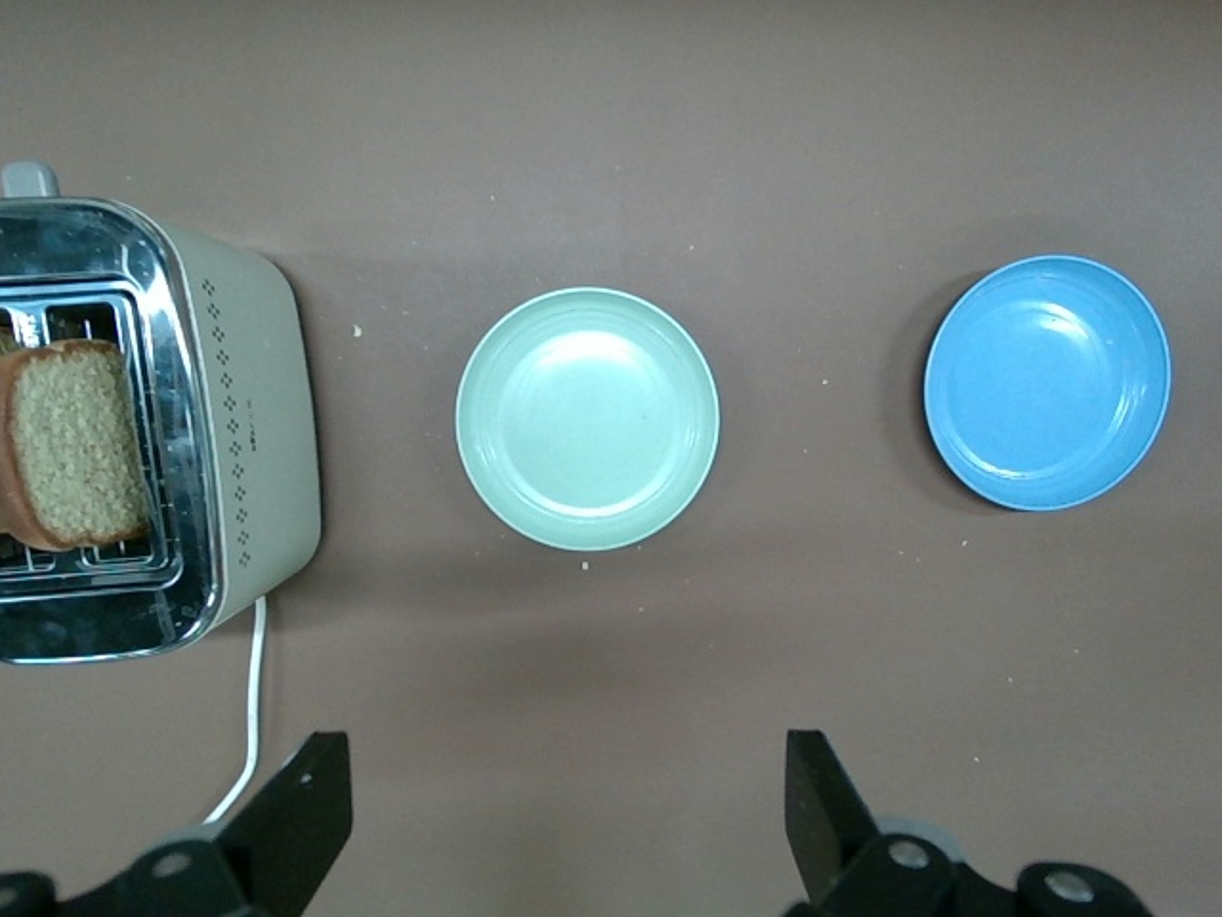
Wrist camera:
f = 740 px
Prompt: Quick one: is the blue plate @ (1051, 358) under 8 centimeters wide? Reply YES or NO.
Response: NO.

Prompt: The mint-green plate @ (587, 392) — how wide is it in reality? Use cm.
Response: About 19.8 centimeters.

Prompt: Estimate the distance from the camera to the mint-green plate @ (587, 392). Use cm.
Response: About 57.4 centimeters.

